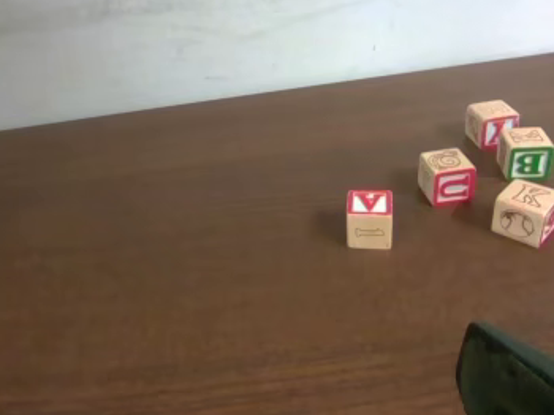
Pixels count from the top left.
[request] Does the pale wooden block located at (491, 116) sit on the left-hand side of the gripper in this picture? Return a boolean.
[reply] false
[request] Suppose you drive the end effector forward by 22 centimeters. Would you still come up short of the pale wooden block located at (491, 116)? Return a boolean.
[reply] true
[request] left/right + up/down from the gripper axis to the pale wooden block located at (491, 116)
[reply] right 23.9 centimeters / down 7.5 centimeters
